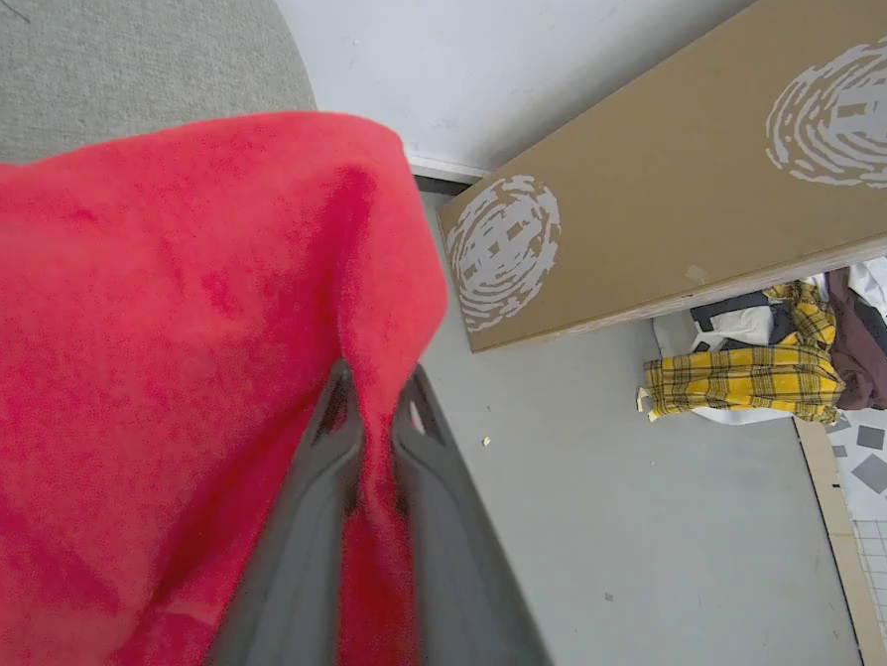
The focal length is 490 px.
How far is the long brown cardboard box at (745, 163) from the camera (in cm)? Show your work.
Physical size ≈ 23.5 cm
Edges: (710, 31), (777, 281)
Size in the image = √((777 − 710)² + (281 − 31)²) = 259 px
Depth = focal length × physical size / size in the image = 490 × 23.5 / 259 = 44.5 cm
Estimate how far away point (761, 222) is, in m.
0.417
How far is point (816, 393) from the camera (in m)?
0.703
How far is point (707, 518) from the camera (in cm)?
92.5
